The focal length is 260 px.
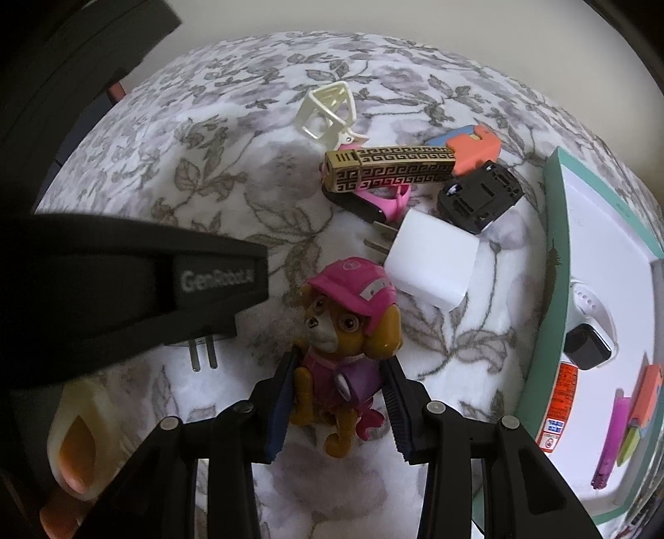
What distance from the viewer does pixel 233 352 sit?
13.5 centimetres

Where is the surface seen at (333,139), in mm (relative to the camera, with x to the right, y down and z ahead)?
(-2, -109, 159)

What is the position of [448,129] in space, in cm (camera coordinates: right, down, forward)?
(10.0, -14.6, 17.9)

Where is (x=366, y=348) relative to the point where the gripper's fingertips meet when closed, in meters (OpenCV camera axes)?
(0.010, -0.015, -0.033)

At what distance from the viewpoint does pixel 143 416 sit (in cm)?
12.3

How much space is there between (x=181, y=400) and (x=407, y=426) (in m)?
0.13

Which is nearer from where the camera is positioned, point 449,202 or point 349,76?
point 449,202

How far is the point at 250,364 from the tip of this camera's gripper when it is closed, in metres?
0.05

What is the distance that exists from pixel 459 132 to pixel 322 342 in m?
0.18

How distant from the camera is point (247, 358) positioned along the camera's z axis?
0.13m

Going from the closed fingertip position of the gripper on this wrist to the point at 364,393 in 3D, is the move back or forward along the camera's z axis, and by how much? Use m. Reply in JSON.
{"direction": "back", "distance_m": 0.032}

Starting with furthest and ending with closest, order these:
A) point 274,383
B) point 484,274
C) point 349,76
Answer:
1. point 349,76
2. point 484,274
3. point 274,383

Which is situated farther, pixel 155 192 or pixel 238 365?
pixel 155 192

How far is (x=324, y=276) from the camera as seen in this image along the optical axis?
10.3 cm

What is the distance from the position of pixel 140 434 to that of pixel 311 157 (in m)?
0.24

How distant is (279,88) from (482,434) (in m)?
0.34

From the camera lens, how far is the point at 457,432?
6.0 cm

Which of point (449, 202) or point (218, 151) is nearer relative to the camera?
point (449, 202)

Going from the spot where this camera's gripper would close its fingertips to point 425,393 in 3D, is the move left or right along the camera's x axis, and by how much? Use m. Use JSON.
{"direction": "right", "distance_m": 0.031}

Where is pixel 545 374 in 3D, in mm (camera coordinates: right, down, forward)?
(111, 44, 97)

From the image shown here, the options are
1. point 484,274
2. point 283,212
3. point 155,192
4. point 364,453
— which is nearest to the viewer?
point 364,453

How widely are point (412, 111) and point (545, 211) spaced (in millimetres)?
149

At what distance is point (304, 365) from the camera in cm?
10.8

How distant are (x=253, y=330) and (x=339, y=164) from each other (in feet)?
0.33

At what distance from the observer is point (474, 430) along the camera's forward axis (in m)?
0.07

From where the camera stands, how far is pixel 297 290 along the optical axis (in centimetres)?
14.3

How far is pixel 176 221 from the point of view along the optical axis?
0.548ft
